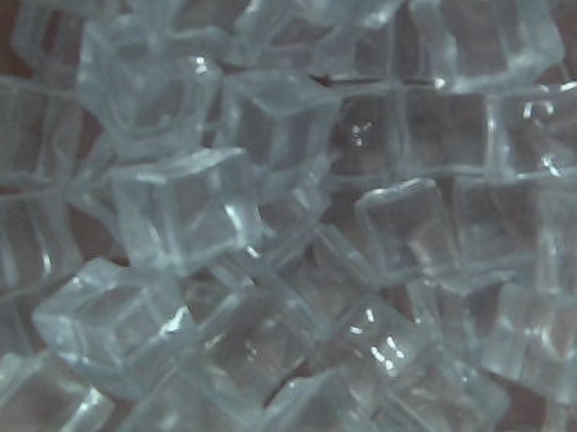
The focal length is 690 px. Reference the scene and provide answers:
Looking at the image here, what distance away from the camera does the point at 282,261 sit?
16.4cm

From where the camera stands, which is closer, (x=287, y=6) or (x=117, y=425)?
(x=287, y=6)

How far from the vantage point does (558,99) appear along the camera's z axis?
0.14 meters

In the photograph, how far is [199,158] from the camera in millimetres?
140

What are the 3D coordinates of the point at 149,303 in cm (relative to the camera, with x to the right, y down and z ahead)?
(-2.9, 1.8, 14.4)

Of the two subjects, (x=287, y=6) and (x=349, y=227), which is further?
(x=349, y=227)

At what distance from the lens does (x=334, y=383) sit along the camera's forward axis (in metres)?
0.16

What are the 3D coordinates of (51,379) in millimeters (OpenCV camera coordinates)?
(-48, 33, 144)

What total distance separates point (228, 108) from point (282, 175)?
2.0cm

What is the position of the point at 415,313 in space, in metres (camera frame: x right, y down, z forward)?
(0.029, 0.023, 0.161)

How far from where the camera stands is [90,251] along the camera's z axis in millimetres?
155

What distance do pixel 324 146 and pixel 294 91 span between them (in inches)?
0.66

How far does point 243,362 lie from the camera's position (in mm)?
159

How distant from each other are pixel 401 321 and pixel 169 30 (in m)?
0.08

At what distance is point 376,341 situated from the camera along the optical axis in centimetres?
16.2

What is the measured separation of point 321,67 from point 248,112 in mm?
18

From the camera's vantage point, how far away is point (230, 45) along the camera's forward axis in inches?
5.29

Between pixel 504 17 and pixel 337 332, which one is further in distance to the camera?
pixel 337 332

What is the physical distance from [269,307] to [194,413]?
0.03 m

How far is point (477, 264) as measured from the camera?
15.5 centimetres

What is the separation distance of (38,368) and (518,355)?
10.0 centimetres
